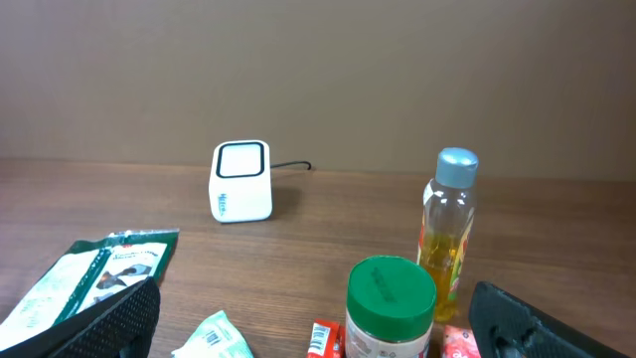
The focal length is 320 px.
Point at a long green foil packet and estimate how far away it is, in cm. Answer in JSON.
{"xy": [104, 265], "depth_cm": 37.0}
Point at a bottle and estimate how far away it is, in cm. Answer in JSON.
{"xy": [449, 207], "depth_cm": 27.4}
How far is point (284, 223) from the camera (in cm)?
46.6
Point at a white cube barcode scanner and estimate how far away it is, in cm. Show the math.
Pixel: (239, 189)
Edges: (209, 183), (270, 179)
Apparent size = √((270 - 209)² + (183 - 179)²) = 61 px
Real size ≈ 8.6 cm
Depth = focal length × real size / apparent size = 320 × 8.6 / 61 = 45.1 cm
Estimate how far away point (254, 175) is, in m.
0.464
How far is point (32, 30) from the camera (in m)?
0.602
